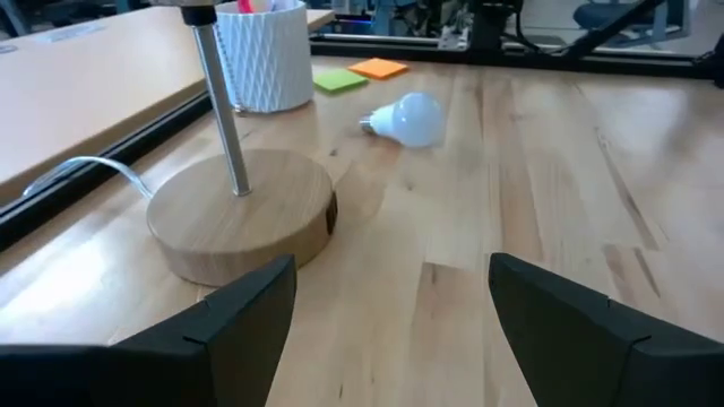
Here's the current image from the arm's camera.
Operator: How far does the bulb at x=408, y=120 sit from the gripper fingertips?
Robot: 31.6 cm.
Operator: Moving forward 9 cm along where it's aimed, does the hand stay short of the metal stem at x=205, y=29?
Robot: Yep.
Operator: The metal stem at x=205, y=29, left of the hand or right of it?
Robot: Left.
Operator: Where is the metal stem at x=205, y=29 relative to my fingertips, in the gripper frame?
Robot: Left by 10.3 cm, up by 8.0 cm and forward by 13.7 cm.
